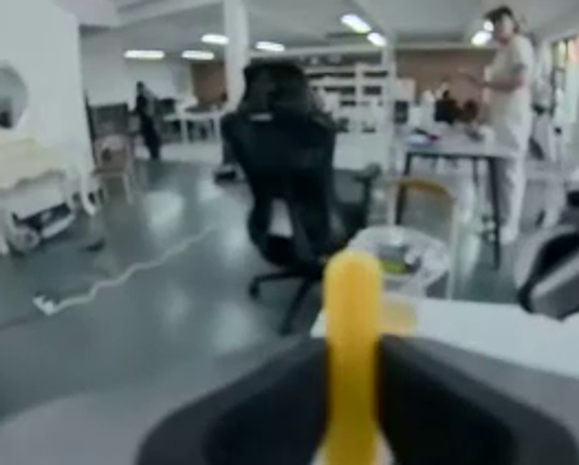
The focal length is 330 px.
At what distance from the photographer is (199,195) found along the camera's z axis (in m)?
3.582

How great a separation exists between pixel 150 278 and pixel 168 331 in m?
0.548

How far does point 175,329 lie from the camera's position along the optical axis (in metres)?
1.668

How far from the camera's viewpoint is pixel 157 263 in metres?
2.273

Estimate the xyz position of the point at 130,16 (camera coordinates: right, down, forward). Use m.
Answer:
(-2.538, -3.145, 4.263)

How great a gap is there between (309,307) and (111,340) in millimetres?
996

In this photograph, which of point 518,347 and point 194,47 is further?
point 194,47

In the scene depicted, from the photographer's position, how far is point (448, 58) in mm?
6090

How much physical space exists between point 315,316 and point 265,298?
0.329 metres

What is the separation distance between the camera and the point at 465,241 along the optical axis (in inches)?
82.81

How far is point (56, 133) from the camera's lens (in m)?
2.954

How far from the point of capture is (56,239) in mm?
2624

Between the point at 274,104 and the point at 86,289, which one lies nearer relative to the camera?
the point at 274,104

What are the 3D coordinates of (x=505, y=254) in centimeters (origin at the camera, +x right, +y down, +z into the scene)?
(136.2, 18.2, 186.4)

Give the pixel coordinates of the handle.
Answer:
(348, 371)

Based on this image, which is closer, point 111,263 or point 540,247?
point 540,247

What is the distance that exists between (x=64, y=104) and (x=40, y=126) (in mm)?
347

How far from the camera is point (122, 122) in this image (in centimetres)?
624.9
